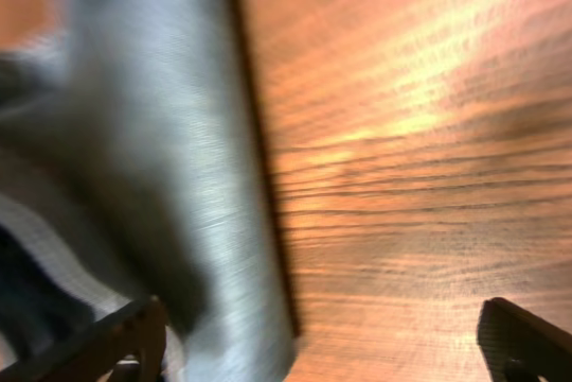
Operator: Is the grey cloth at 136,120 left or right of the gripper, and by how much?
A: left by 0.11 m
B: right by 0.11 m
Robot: A
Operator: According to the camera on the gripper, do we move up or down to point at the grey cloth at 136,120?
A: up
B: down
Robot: A
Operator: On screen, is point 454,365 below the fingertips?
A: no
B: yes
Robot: B
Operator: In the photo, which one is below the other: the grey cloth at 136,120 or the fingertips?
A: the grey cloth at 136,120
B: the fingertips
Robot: B
